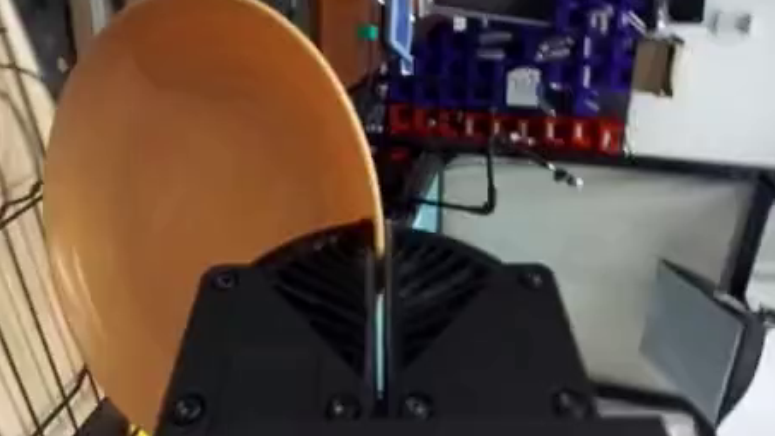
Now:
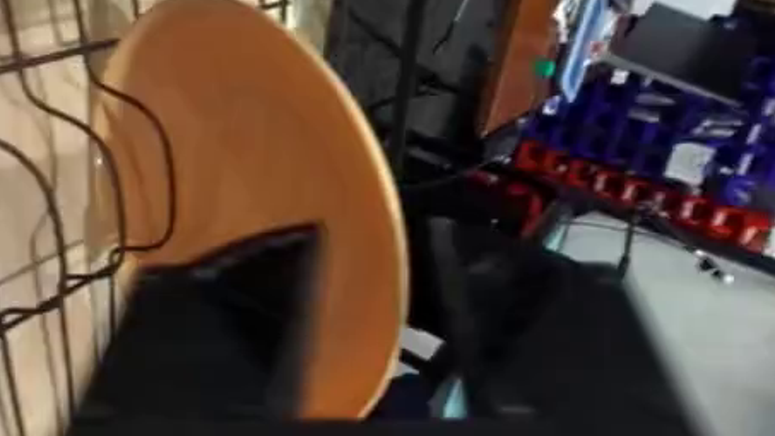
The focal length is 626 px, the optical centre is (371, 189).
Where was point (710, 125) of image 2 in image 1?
[548, 49]
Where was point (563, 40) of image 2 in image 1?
[381, 1]
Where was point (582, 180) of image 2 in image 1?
[453, 129]
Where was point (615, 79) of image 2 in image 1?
[456, 27]
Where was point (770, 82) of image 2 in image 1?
out of view
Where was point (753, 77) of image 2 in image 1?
out of view
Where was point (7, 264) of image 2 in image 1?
out of view
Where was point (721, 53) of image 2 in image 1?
out of view
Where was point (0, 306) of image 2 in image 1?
out of view
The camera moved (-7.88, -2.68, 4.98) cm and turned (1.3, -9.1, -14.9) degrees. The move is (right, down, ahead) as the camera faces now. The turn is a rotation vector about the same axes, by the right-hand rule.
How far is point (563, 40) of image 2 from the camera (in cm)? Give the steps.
Match in image 1: (381, 1)
Lens distortion: small
Without the rotation = (381, 1) rotated by (-1.3, 9.1, 14.9) degrees = (527, 34)
Shift in x = 527 − 563 = -36 px
Pixels from centre = 527 − 371 = 156 px
Depth = (focal length × move right − pixels from centre × move ahead) ÷ shift = (626 × (-7.88) − 156 × 4.98) ÷ (-36) = (-4932.88 − 776.88) ÷ (-36) = -5709.76 ÷ (-36) = 158.6 cm
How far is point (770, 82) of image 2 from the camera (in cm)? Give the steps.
Match in image 1: out of view, so can't triangulate
Estimated depth ≈ 319.6 cm
